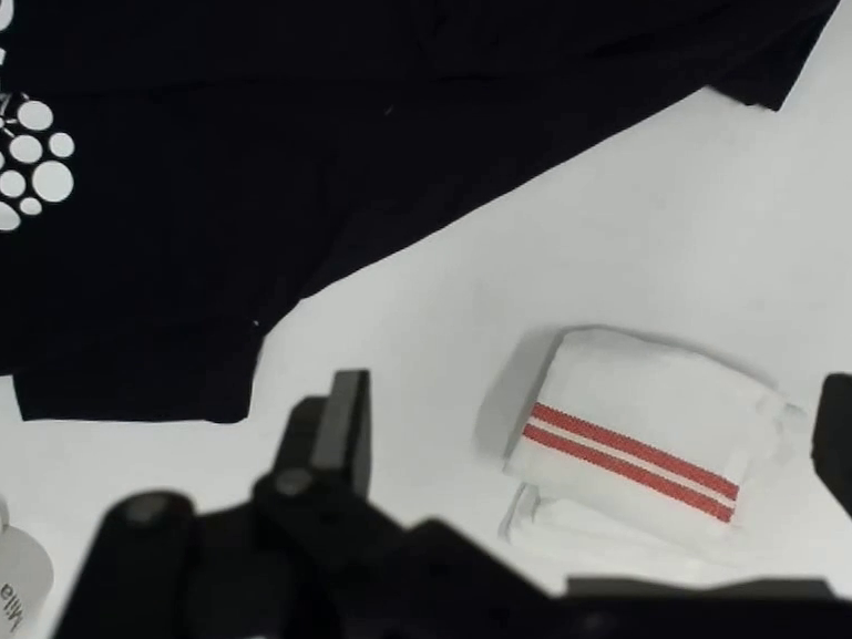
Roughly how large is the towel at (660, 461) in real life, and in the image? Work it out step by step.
Actual size ≈ 18.4 cm
Endpoints: (520, 427), (773, 489)
Size in the image = sqrt((773 - 520)^2 + (489 - 427)^2) = 260 px
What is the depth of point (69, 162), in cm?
51.6
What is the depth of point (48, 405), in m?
0.605
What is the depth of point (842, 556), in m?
0.570
